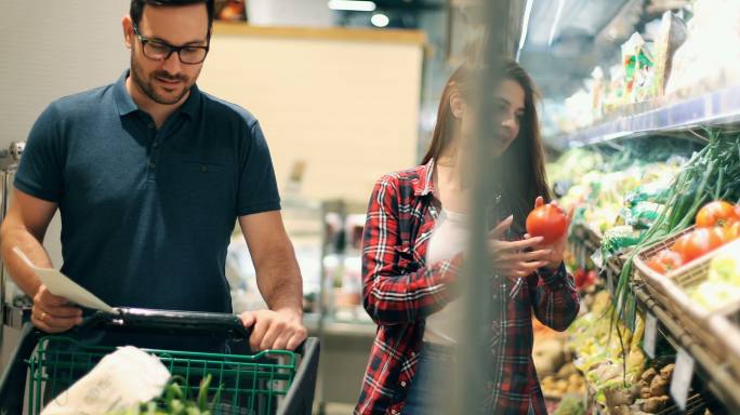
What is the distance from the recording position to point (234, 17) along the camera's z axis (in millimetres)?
5355

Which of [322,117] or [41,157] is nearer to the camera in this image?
[41,157]

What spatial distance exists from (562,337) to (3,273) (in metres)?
2.23

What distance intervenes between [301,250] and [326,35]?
4.65ft

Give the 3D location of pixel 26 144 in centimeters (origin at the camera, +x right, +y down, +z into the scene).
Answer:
(-75, -14, 189)

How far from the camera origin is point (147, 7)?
5.82 ft

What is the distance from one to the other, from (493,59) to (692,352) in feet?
2.51

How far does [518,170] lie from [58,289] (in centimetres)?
101

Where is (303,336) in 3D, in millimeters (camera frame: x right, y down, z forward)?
(-129, 250, 1679)

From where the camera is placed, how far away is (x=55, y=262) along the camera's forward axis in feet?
7.18

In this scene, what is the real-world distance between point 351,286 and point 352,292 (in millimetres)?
34

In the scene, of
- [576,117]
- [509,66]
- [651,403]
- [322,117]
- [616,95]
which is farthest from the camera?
[322,117]

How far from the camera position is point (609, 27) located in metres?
3.38

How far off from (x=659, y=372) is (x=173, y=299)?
4.24ft

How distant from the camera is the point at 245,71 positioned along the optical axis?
5.56 metres

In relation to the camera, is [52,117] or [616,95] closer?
[52,117]

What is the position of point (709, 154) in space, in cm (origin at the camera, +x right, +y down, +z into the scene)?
(82, -13, 211)

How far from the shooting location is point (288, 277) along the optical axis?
78.5 inches

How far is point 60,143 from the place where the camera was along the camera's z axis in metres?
1.86

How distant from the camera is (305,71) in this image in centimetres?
552

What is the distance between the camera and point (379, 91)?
220 inches

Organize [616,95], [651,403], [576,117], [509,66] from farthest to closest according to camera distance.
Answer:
1. [576,117]
2. [616,95]
3. [651,403]
4. [509,66]
